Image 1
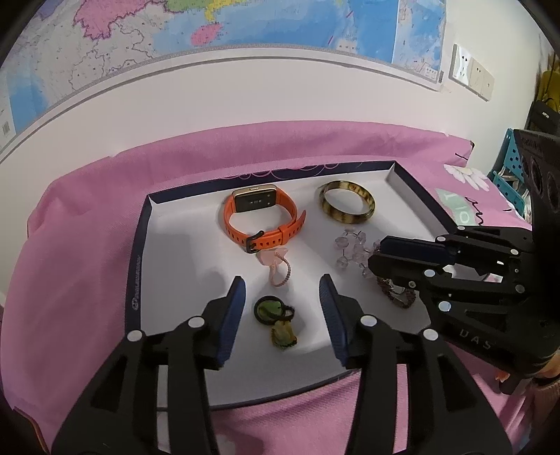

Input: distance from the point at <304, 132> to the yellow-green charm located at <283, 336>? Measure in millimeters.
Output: about 257 mm
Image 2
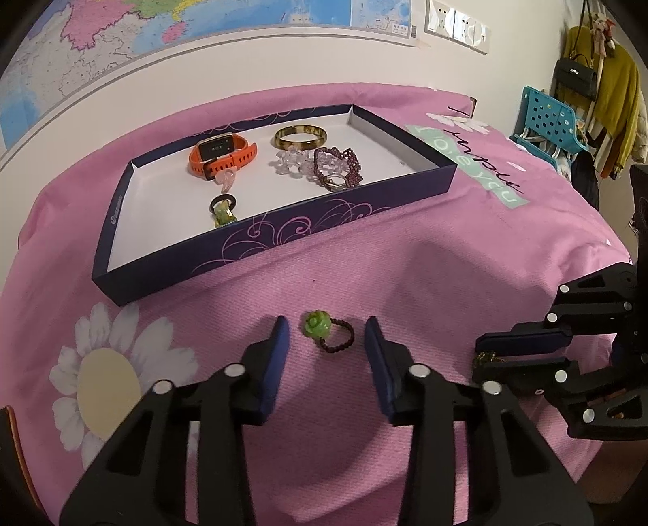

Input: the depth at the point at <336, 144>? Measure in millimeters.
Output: about 266 mm
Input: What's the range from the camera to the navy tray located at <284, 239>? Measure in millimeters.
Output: about 162 mm
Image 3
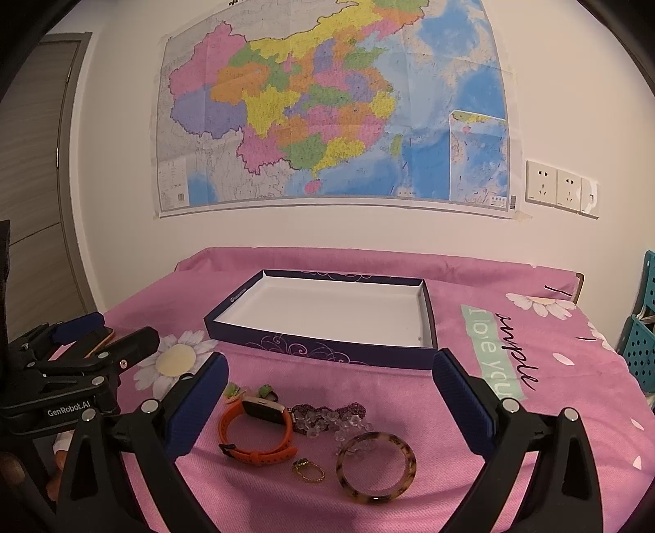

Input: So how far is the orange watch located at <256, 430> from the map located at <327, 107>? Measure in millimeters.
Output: about 537 mm
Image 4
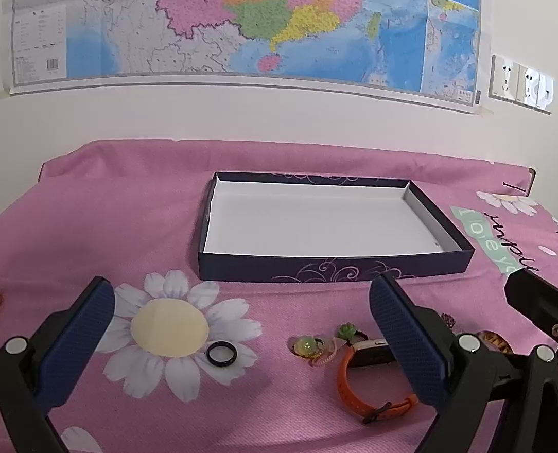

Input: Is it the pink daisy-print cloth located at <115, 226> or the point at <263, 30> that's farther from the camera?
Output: the point at <263, 30>
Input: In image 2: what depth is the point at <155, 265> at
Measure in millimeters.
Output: about 124 mm
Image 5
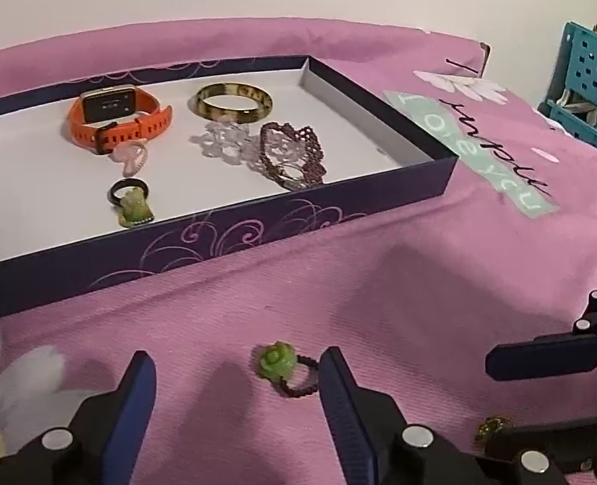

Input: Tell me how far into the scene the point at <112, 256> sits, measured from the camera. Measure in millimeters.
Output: about 160 mm
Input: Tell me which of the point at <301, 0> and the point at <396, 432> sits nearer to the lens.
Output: the point at <396, 432>
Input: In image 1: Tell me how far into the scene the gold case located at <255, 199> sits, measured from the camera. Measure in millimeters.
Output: about 203 mm
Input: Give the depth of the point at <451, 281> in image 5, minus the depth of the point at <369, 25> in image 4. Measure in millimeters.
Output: -215 mm
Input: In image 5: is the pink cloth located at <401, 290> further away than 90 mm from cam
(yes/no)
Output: yes
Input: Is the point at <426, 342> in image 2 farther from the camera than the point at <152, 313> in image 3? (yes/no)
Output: no
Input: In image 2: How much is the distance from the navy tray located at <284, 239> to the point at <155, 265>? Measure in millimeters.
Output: about 85 mm
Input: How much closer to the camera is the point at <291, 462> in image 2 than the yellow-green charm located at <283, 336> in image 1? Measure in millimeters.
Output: 41 mm
